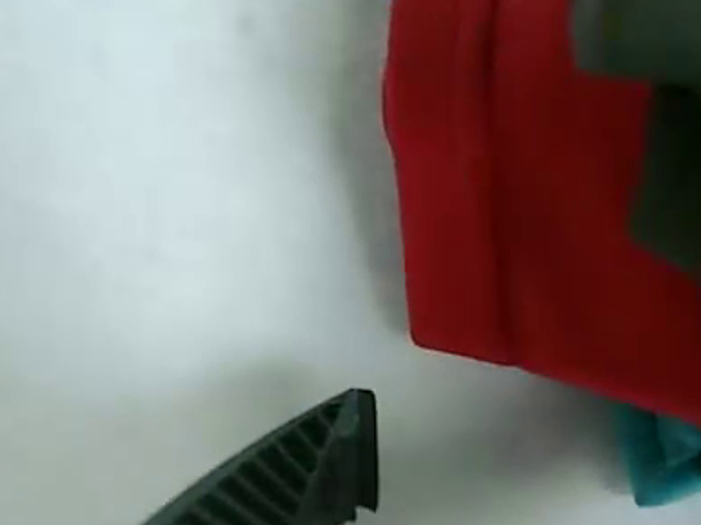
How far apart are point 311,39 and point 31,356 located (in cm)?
7.2

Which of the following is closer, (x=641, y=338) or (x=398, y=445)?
(x=641, y=338)

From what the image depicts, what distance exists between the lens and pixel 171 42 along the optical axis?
14.9 centimetres

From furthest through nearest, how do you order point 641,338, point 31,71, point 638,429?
point 31,71 → point 638,429 → point 641,338

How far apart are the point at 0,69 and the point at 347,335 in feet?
0.25

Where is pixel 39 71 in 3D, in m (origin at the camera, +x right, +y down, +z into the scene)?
(-0.054, -0.033, 0.150)

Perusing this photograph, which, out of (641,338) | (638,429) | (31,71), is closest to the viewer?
(641,338)

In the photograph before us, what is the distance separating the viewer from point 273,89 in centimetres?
14.7

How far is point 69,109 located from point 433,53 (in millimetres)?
68

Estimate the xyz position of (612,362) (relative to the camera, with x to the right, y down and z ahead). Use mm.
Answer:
(35, 13, 108)

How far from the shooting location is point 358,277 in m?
0.14

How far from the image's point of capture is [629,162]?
0.10 metres

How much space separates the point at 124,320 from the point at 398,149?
5.5 centimetres

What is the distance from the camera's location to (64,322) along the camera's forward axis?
0.467 feet

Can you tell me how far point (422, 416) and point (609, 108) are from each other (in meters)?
0.06

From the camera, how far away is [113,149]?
147 millimetres

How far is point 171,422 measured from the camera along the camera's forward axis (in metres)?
0.14

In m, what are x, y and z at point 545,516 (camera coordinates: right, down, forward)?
(0.032, 0.042, 0.131)

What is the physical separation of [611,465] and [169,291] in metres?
0.08

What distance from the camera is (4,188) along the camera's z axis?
5.79 inches

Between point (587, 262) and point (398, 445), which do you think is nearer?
point (587, 262)

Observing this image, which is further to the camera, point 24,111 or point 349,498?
point 24,111

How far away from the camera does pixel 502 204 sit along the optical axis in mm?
115
